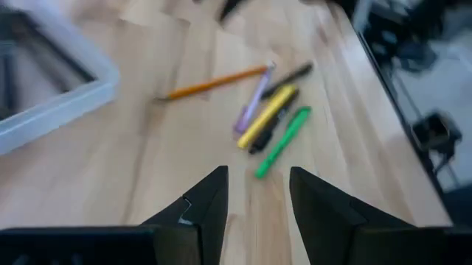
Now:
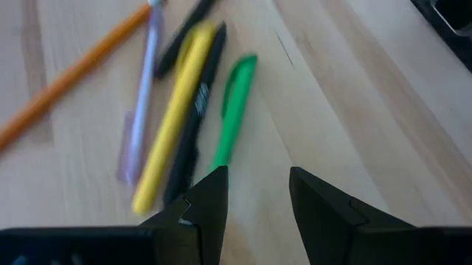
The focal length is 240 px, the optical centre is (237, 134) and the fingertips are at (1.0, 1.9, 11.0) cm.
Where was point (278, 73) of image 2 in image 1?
[319, 122]
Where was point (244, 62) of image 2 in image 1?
[305, 108]
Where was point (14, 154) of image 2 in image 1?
[191, 100]
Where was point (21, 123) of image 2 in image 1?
[196, 89]
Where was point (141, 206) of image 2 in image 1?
[242, 144]
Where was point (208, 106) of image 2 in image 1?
[281, 120]
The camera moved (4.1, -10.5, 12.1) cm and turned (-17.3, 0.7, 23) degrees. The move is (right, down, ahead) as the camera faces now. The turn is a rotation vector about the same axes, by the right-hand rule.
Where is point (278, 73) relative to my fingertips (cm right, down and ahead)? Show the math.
In image 1: (319, 122)
Lens distortion: small
With the camera's turn undone = (319, 122) rotated by (17.3, -0.7, -23) degrees = (295, 14)
Disparity in y = 14 - 73 = -59 px
Pixels from centre = 14 - 134 = -120 px
Depth = (focal length × move down - pixels from centre × move ahead) / disparity = (240 × (-10.5) - (-120) × 12.1) / (-59) = (-2520 - (-1452)) / (-59) = -1068 / (-59) = 18.1 cm
Right of the camera = (x - centre x) × depth / focal length = (278 - 237) × 18.1 / 240 = 3.1 cm
Down from the camera = (y - centre y) × depth / focal length = (73 - 134) × 18.1 / 240 = -4.6 cm
Offset = (right, down, depth) - fingertips = (3.1, -4.6, 18.1) - (1.0, 1.9, 11.0) = (2.1, -6.5, 7.1) cm
If I closed now, would that point be between the fingertips? no
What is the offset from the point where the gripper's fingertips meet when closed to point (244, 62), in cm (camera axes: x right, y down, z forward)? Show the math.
In image 1: (305, 108)
Lens distortion: small
With the camera's turn undone = (305, 108) rotated by (17.3, -0.7, -23) degrees = (276, 4)
Disparity in y = 4 - 62 = -58 px
Pixels from centre = 4 - 134 = -130 px
Depth = (focal length × move down - pixels from centre × move ahead) / disparity = (240 × (-10.5) - (-130) × 12.1) / (-58) = (-2520 - (-1573)) / (-58) = -947 / (-58) = 16.3 cm
Right of the camera = (x - centre x) × depth / focal length = (244 - 237) × 16.3 / 240 = 0.5 cm
Down from the camera = (y - centre y) × depth / focal length = (62 - 134) × 16.3 / 240 = -4.9 cm
Offset = (right, down, depth) - fingertips = (0.5, -4.9, 16.3) - (1.0, 1.9, 11.0) = (-0.5, -6.8, 5.3) cm
If I closed now, would that point be between the fingertips? no
